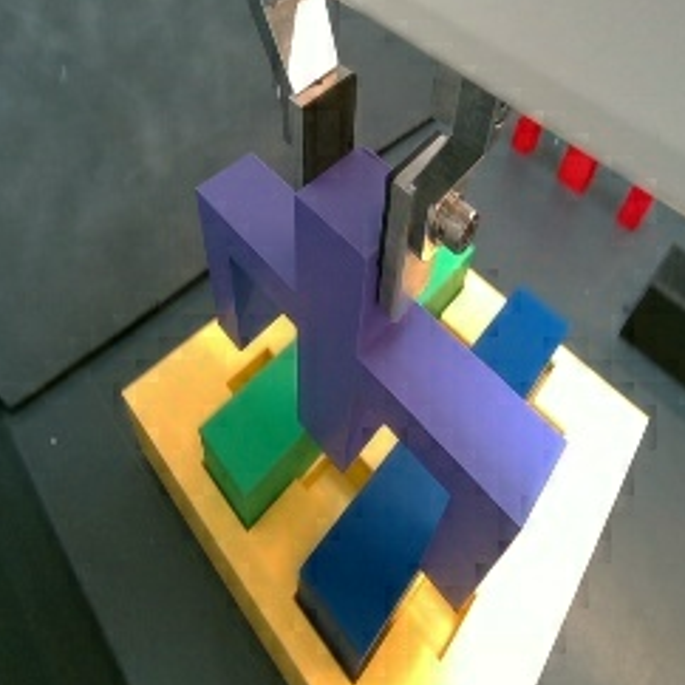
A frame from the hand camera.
Estimate the distance from the camera to the surface at (26, 157). Answer in centimetres. Number only. 29.0
Is the surface at (358, 474) at less than 40 cm from the camera? (Y/N) Y
From the viewpoint of this shot, is the surface at (108, 131) under 20 cm away? (Y/N) N
Checking: how far is the surface at (86, 100) from my camera right now? Answer in centimetres. Number only. 31.1
